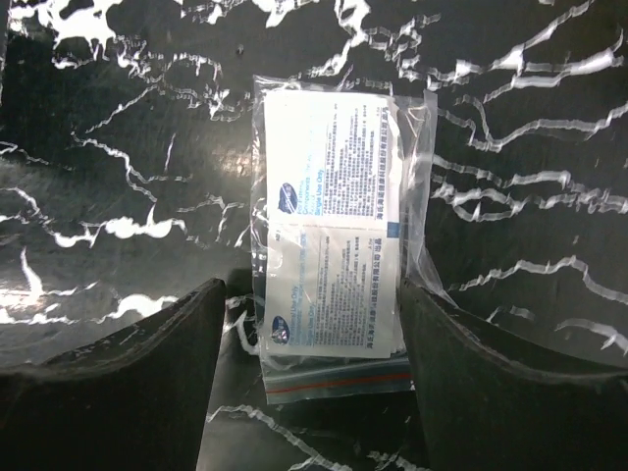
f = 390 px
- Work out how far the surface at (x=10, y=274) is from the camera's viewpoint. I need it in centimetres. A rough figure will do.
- approximately 17 centimeters
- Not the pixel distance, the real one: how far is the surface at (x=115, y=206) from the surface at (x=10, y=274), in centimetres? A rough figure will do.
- approximately 6 centimeters
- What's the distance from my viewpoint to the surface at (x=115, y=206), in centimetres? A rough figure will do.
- approximately 16 centimeters
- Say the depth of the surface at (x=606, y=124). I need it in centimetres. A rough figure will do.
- approximately 15 centimeters
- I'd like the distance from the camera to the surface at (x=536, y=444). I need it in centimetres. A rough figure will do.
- approximately 6 centimeters
